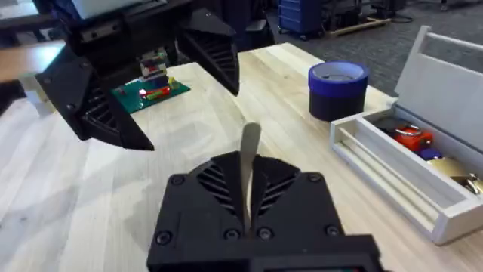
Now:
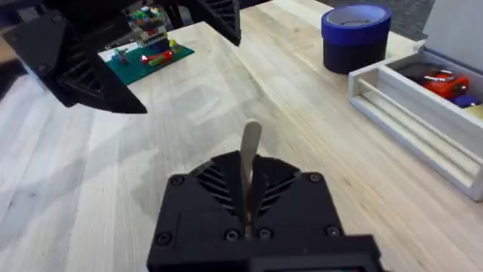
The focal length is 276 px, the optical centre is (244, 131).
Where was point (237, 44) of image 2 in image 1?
[235, 94]
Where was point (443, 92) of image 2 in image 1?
[411, 145]
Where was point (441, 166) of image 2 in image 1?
[408, 211]
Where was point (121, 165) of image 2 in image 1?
[114, 193]
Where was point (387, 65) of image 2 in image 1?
[364, 117]
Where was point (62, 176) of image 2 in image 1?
[54, 201]
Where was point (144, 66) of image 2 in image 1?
[142, 99]
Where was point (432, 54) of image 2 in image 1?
[402, 110]
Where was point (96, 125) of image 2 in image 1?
[92, 152]
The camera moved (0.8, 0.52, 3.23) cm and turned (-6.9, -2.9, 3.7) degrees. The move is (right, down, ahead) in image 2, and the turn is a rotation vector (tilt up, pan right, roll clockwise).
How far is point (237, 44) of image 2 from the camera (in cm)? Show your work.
Same point in image 1: (235, 94)
Lens distortion: small
With the camera's turn undone = (235, 94) rotated by (6.9, 2.9, -3.7) degrees = (245, 60)
Shift in y = 60 - 44 = 16 px
Pixels from centre = 60 - 131 = -71 px
Depth = (focal length · move down - pixels from centre · move ahead) / shift = (276 · 0.52 - (-71) · 3.23) / 16 = (143.52 - (-229.33)) / 16 = 372.85 / 16 = 23.3 cm
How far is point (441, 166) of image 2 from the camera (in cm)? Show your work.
Same point in image 1: (408, 211)
Lens distortion: small
With the camera's turn undone = (408, 211) rotated by (6.9, 2.9, -3.7) degrees = (427, 167)
Shift in x = 427 - 441 = -14 px
Pixels from centre = 427 - 244 = 183 px
Depth = (focal length · move right - pixels from centre · move ahead) / shift = (276 · 0.8 - 183 · 3.23) / (-14) = (220.8 - 591.09) / (-14) = -370.29 / (-14) = 26.4 cm
